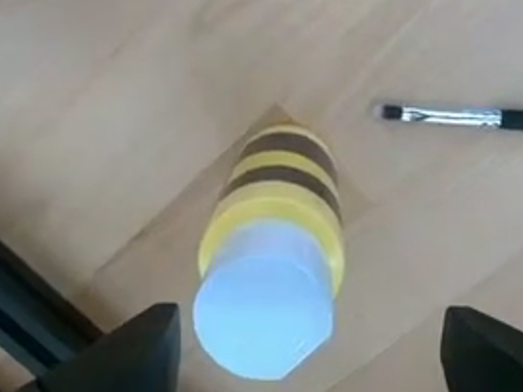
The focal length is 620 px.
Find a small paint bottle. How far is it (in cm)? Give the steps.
Location: (273, 237)
Edges: (201, 245), (343, 259)
Size in the image = sqrt((343 - 201)**2 + (259 - 245)**2) = 143 px
True size ~ 3.1 cm
Depth = focal length * true size / size in the image = 620 * 3.1 / 143 = 13.4 cm
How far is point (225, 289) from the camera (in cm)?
11.8
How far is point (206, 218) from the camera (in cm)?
21.8
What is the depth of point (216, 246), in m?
0.134
